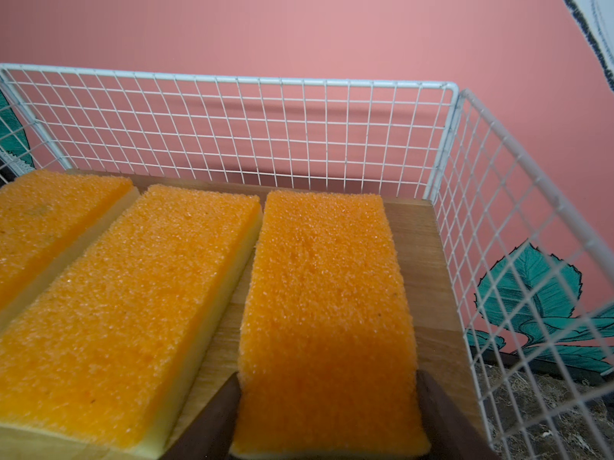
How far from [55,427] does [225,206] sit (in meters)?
0.102

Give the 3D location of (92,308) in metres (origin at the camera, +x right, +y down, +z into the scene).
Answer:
(-0.085, 0.029, 0.110)

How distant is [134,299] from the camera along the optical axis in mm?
111

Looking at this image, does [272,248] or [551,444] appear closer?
[272,248]

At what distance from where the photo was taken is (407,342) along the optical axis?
86 millimetres

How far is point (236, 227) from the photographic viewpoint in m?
0.139

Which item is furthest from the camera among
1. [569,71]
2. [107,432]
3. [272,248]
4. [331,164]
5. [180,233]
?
[331,164]

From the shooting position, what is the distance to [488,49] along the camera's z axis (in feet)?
0.787

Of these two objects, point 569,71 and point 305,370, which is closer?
point 305,370

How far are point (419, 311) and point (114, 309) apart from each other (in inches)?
5.20

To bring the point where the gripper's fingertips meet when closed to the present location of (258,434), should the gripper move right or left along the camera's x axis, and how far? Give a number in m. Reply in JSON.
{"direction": "left", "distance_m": 0.020}

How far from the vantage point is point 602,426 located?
0.390 meters

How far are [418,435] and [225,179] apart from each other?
41.8 cm

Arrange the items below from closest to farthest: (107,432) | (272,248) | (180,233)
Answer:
1. (107,432)
2. (272,248)
3. (180,233)

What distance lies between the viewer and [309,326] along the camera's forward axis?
91 millimetres

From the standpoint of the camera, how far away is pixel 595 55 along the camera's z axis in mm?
218

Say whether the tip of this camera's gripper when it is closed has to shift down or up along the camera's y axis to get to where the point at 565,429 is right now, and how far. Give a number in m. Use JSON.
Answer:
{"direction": "down", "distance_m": 0.265}

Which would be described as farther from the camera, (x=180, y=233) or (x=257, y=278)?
(x=180, y=233)

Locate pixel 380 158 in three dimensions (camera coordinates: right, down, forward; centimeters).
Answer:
(10.0, -8.8, 34.1)

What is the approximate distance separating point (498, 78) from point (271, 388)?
0.327 metres

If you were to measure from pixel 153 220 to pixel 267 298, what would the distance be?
8.6cm

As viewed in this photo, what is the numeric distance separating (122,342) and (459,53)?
1.094 ft

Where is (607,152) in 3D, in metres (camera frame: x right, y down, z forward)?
(0.324, -0.079, 0.254)

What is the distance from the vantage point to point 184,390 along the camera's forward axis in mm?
100

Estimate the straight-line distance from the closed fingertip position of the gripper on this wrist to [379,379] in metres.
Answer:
0.023

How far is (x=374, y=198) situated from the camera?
140 mm

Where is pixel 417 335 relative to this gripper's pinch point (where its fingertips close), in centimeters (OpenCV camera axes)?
(4.4, -0.8, 2.0)
